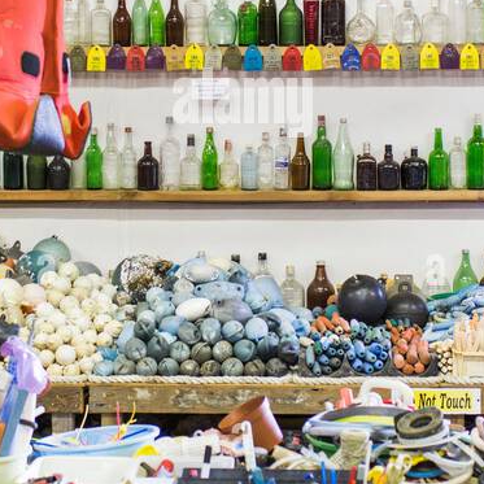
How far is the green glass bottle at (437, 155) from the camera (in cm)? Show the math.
Endpoints: (439, 128), (439, 191)
Physical span ≈ 22.4 cm
Span in the image = 191 - 128 = 63 px
Focal length ≈ 1380 px
Depth = focal length * physical span / span in the image = 1380 * 22.4 / 63 = 490.7 cm
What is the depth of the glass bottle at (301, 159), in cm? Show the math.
Endpoints: (299, 134), (299, 191)
Physical span ≈ 20.4 cm
Span in the image = 191 - 134 = 57 px
Depth = focal length * physical span / span in the image = 1380 * 20.4 / 57 = 493.9 cm
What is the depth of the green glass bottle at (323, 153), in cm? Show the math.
Endpoints: (322, 116), (322, 190)
Physical span ≈ 26.7 cm
Span in the image = 190 - 116 = 74 px
Depth = focal length * physical span / span in the image = 1380 * 26.7 / 74 = 497.9 cm
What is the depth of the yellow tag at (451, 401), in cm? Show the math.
Endpoints: (413, 401), (481, 401)
Physical span ≈ 19.8 cm
Span in the image = 481 - 413 = 68 px
Depth = focal length * physical span / span in the image = 1380 * 19.8 / 68 = 401.8 cm
